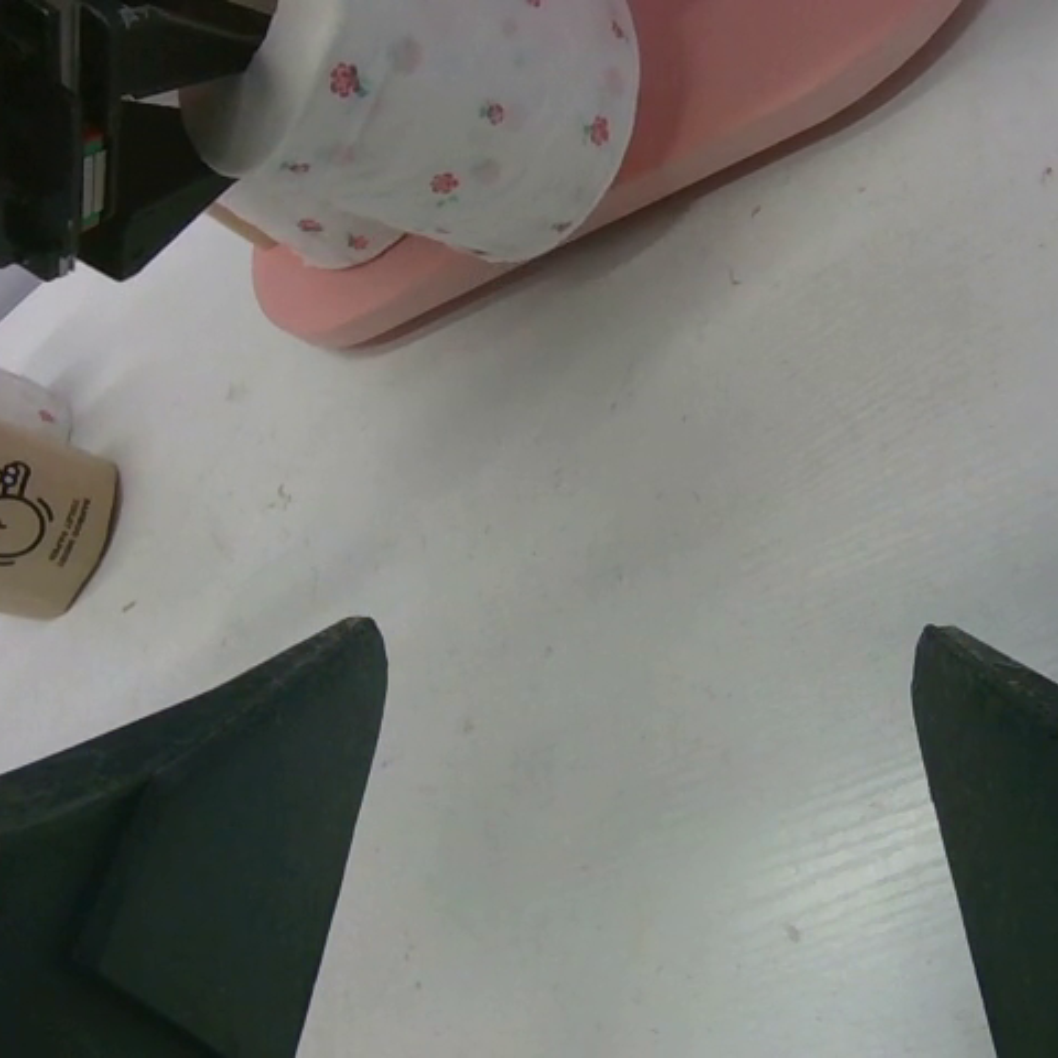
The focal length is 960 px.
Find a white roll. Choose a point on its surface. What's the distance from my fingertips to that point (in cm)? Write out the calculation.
Where the fingertips would meet: pixel (645, 645), depth ≈ 14.9 cm
White roll: pixel (415, 111), depth ≈ 28.3 cm
Ahead = object depth − fingertip depth = 28.3 − 14.9 = 13.4 cm
Right of the fingertips ≈ -7.1 cm
Down from the fingertips ≈ -14.2 cm
Straight-line distance = √(ahead² + right² + down²) = √(13.4² + (-7.1)² + (-14.2)²) = 20.8 cm
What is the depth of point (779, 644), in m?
0.294
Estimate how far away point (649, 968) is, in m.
0.282
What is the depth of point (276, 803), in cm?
10.8
